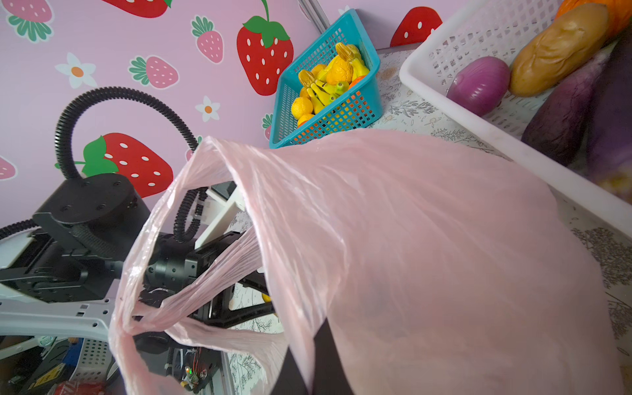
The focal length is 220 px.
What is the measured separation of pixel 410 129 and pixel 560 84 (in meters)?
0.179

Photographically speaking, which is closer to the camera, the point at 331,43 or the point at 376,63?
the point at 376,63

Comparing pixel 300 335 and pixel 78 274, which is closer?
pixel 300 335

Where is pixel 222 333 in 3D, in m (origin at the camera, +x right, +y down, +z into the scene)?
(-0.080, 0.119, 0.200)

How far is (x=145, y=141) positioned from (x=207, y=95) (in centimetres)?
19.3

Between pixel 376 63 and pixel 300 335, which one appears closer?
pixel 300 335

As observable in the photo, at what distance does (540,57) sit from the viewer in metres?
0.241

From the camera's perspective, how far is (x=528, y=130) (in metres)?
0.235

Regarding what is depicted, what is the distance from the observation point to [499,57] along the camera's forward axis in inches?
12.53

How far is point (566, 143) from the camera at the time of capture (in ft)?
0.689

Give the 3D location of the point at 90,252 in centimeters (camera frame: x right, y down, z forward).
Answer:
(-20.8, 5.3, 20.8)

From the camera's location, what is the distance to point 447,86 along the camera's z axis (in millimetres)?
333

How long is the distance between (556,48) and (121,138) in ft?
2.597

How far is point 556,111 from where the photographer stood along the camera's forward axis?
222 mm

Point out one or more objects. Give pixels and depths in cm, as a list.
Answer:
- loop handles (219, 270): 18.2 cm

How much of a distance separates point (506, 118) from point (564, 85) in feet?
0.188

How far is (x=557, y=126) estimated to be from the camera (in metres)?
0.216

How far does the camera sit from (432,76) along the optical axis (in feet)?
1.060
